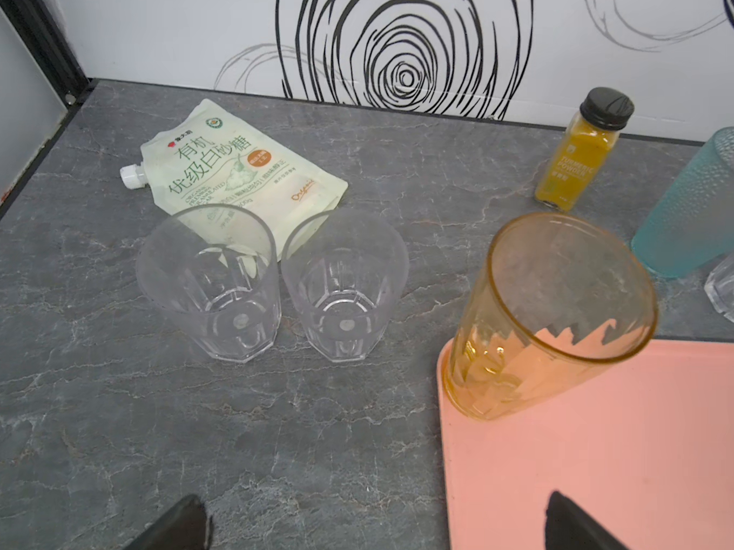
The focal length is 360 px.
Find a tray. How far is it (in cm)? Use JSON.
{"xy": [724, 450], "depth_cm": 28.6}
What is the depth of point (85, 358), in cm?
28.4
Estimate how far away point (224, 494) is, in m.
0.246
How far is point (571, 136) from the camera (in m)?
0.348
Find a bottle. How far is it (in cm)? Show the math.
Pixel: (605, 111)
Opposite edges: (564, 136), (603, 161)
Span in pixels = √((603 - 564)² + (161 - 136)²) = 46 px
Real span ≈ 4.3 cm
Depth = focal length · real span / span in pixels = 360 · 4.3 / 46 = 33.7 cm
